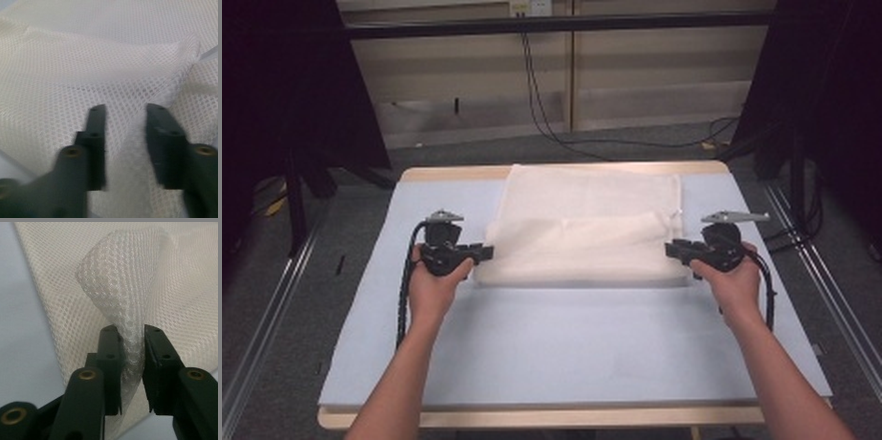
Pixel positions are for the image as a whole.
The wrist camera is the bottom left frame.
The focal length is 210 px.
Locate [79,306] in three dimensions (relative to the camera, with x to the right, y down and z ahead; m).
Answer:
(-0.024, -0.020, 0.174)

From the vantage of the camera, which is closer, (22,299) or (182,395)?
(182,395)

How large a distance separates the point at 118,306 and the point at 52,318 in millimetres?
87

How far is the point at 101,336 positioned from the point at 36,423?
0.049 m

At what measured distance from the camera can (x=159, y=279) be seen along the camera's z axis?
0.221 m

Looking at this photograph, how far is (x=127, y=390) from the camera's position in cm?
10.3

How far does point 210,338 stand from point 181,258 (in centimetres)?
11.1

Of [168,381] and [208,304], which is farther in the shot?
[208,304]

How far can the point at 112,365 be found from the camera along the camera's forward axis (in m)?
0.077

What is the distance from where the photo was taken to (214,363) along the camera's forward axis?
0.640 feet

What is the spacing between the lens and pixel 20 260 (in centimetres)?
20.6

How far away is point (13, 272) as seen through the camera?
0.650 feet

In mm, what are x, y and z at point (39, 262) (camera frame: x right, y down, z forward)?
(-68, -67, 202)

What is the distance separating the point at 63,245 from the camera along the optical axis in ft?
0.726

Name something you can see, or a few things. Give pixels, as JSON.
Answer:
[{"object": "mesh cloth", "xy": [204, 296]}]

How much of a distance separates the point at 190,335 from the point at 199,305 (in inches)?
1.78

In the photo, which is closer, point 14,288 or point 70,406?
point 70,406

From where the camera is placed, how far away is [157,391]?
77 mm
